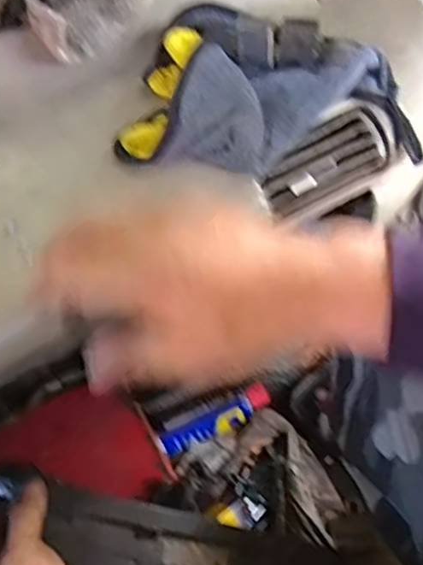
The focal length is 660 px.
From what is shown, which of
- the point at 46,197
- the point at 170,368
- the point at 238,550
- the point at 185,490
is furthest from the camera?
the point at 185,490

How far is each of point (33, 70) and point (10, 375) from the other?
22.1cm

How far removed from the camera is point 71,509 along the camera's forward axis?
52.0 cm

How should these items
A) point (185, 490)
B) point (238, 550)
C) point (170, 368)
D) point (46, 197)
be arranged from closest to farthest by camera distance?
point (170, 368), point (46, 197), point (238, 550), point (185, 490)

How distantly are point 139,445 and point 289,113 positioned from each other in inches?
19.96

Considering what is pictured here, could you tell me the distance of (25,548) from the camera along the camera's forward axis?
0.47 meters

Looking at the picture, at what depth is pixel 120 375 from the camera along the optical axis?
354 millimetres

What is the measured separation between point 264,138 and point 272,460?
57.6cm

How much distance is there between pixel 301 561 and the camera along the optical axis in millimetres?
590

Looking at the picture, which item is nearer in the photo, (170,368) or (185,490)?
(170,368)

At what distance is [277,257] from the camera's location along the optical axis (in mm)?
333

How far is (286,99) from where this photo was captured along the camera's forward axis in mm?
471

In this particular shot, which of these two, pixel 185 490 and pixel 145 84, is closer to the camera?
pixel 145 84

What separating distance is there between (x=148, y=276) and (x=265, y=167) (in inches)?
6.53

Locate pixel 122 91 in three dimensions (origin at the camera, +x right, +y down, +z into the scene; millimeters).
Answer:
(-65, -140, 488)

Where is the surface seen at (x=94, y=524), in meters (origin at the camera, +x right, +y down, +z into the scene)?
(-0.093, 0.193, 0.521)

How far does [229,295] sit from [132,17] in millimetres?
273

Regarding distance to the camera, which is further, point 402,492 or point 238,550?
point 238,550

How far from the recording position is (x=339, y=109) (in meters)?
0.47

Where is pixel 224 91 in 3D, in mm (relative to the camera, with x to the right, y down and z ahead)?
(9, -133, 457)

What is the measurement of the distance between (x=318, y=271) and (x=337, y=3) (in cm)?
29.3

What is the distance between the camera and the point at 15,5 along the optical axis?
1.603ft

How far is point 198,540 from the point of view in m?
0.54
